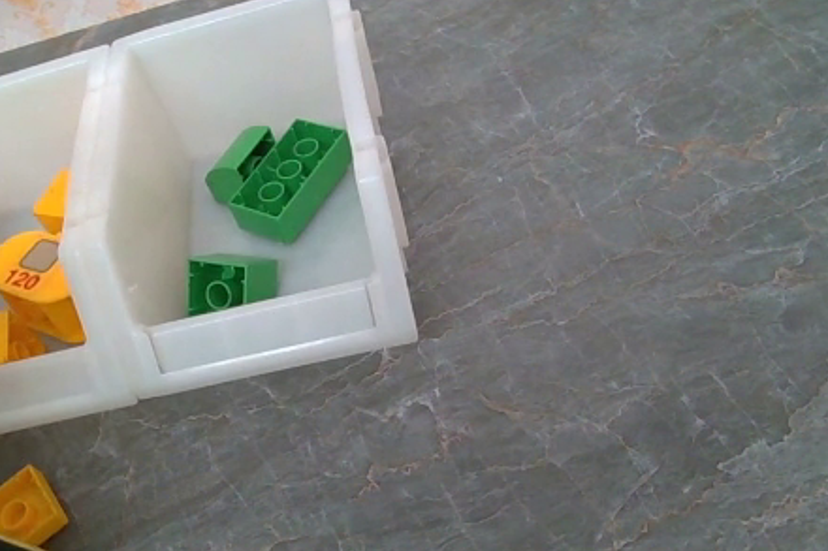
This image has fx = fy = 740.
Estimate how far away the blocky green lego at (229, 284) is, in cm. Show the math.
Physical span ≈ 4.1 cm
Endpoints: (189, 284), (277, 284)
Span in the image = 277 - 189 = 88 px
Depth = focal length × physical span / span in the image = 740 × 4.1 / 88 = 34.5 cm
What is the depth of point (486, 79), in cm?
40.4
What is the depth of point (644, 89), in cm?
37.2
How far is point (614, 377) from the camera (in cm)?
29.1
